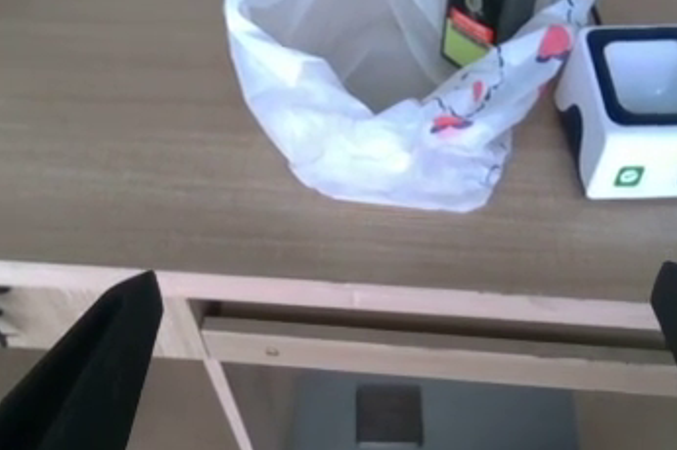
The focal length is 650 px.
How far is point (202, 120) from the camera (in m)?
0.486
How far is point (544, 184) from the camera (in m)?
0.455
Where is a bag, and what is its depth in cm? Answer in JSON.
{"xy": [386, 122], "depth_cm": 37.8}
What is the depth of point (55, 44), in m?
0.537
